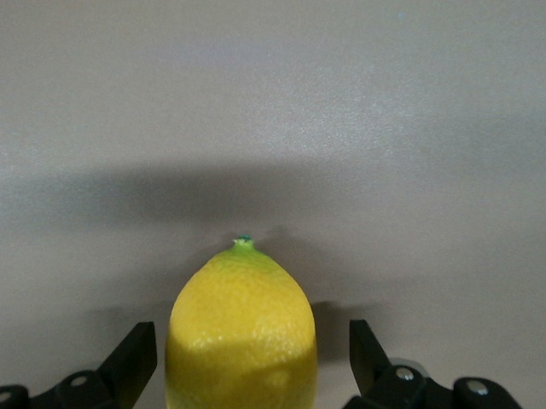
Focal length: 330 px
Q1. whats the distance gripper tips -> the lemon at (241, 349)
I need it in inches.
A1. 2.0 in

